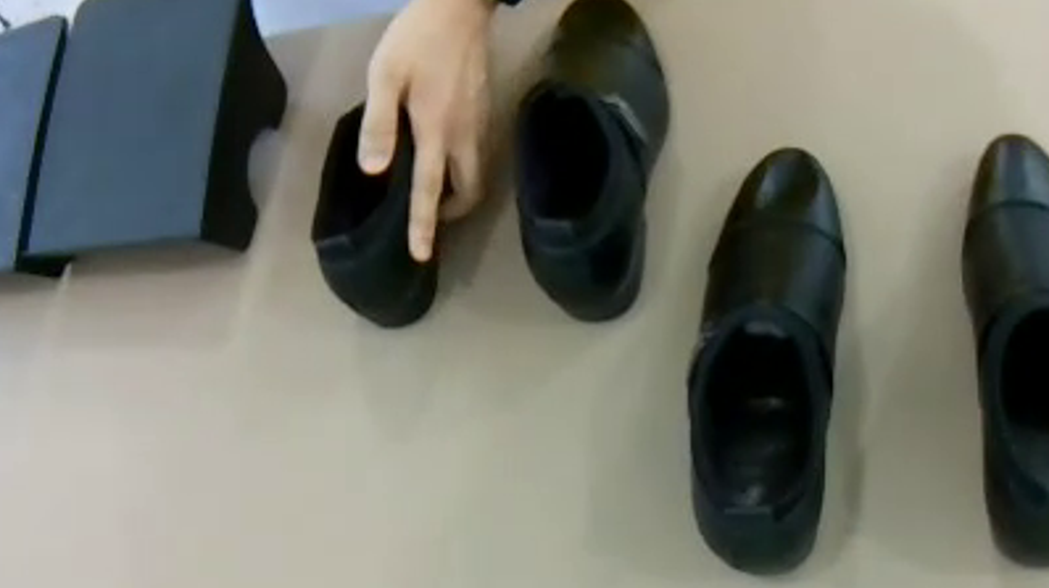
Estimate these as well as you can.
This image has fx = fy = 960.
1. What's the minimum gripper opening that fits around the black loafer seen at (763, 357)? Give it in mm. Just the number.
70
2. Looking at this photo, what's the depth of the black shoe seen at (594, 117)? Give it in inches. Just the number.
23.6
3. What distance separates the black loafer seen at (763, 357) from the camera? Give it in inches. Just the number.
21.4
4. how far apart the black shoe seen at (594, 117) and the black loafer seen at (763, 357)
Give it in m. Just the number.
0.198
